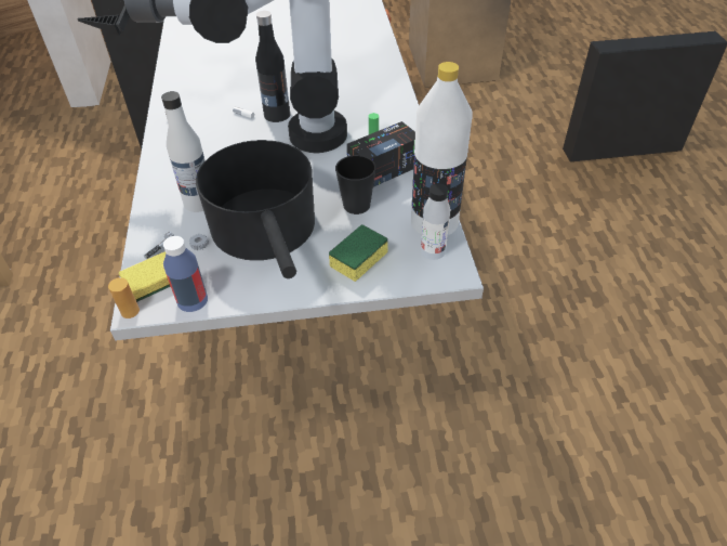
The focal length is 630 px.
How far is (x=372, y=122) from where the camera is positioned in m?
1.311

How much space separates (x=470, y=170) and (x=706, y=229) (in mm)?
890

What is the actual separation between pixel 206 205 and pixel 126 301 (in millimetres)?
203

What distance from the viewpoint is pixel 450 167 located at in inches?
40.36

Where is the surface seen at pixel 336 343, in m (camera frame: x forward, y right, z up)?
(1.964, -0.083, -0.221)

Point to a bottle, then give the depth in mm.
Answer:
[183, 151], 1095 mm

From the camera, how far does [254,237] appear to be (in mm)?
1065

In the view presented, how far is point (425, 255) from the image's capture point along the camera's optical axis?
1.102m

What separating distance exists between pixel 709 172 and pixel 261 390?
1941mm

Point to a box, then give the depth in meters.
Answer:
(387,151), 1.198 meters

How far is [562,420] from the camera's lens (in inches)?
69.75

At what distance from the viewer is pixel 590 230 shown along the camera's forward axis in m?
2.293

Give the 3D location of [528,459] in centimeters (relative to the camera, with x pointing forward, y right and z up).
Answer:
(169.4, 44.2, -50.1)

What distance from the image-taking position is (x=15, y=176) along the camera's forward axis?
2562 mm

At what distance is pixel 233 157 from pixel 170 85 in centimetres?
47.6

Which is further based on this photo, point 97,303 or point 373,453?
point 97,303

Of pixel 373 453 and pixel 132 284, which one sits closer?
pixel 132 284

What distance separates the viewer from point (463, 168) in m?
1.049
